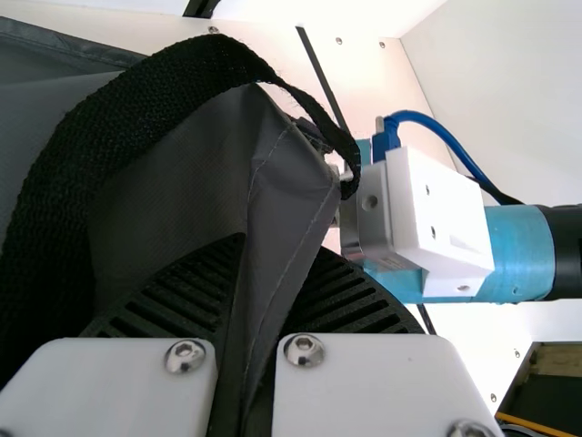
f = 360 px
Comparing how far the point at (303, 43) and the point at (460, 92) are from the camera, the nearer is the point at (303, 43).
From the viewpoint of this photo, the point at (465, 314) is 61.5 centimetres away.
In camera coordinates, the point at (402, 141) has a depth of 63.8 centimetres.
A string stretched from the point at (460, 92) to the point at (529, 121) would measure 13.6 centimetres.
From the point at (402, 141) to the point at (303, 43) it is 24.4 centimetres.
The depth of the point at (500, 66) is 62.8 centimetres.
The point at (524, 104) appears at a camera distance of 61.8 centimetres.
